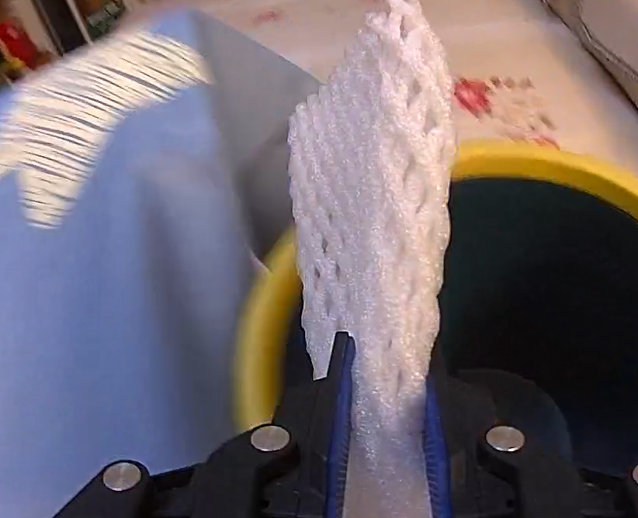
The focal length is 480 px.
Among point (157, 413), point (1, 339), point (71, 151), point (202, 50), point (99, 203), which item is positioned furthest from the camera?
point (202, 50)

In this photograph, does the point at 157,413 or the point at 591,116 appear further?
the point at 591,116

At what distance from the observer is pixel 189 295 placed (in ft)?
0.665

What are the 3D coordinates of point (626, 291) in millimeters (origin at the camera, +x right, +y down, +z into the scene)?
(172, 21, 229)

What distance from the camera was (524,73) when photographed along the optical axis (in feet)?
3.413

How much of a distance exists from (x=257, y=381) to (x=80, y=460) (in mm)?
83

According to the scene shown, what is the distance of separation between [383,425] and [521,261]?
0.211 meters

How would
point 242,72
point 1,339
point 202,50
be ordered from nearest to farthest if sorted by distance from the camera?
1. point 1,339
2. point 202,50
3. point 242,72

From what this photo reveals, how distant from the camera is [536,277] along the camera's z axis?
286 mm

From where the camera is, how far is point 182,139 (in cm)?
24.6

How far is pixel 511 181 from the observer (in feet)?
0.807

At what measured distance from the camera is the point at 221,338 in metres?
0.206

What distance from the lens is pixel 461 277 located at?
30.4 cm

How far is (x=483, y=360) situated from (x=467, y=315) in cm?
7.3

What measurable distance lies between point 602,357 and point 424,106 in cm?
24.6

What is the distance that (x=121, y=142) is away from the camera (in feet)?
0.834

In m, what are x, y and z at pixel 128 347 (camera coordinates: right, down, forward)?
(-0.073, 0.034, 0.170)

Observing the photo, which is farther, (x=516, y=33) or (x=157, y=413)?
(x=516, y=33)

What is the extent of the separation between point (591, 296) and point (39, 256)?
318mm

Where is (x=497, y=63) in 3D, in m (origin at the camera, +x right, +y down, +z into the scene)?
(0.449, -0.499, 1.085)

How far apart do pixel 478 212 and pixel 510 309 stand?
3.90 inches

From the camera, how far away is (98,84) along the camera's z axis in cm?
28.7

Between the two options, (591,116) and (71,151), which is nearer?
(71,151)
